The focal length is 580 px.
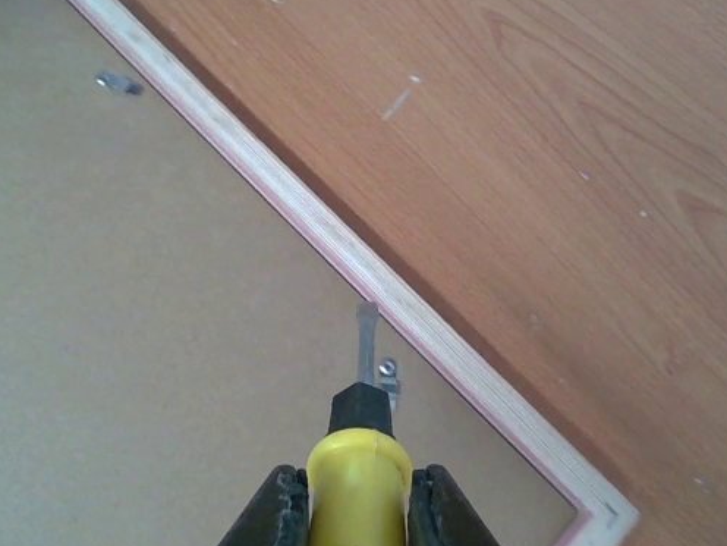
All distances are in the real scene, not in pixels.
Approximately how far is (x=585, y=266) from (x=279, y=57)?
0.19 meters

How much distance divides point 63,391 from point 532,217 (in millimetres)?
233

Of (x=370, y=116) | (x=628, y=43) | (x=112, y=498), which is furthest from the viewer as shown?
(x=628, y=43)

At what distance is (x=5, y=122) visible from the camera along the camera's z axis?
0.895ft

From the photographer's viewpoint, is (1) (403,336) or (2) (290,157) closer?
(1) (403,336)

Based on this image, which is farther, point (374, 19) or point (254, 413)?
point (374, 19)

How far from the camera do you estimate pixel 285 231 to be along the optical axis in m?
0.27

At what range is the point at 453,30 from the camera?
12.67 inches

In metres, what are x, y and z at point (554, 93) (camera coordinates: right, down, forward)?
(0.103, -0.097, 0.315)

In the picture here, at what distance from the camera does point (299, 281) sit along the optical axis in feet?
0.88

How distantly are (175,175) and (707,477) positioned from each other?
0.28 m

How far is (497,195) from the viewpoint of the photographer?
29.2 centimetres

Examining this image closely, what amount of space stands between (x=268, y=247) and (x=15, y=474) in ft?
0.47

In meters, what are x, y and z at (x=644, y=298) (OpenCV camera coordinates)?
(0.137, 0.013, 0.283)

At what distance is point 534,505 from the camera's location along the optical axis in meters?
0.25

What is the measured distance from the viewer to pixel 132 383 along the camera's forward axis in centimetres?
24.5

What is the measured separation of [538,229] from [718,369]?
10.8cm

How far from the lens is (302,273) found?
268 millimetres

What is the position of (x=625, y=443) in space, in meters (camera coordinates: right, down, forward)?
(0.119, 0.077, 0.259)

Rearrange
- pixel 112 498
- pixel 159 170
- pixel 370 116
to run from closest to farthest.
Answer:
pixel 112 498 < pixel 159 170 < pixel 370 116

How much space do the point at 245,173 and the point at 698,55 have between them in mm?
265

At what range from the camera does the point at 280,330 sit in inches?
10.21

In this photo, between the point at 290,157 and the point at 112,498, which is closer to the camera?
the point at 112,498
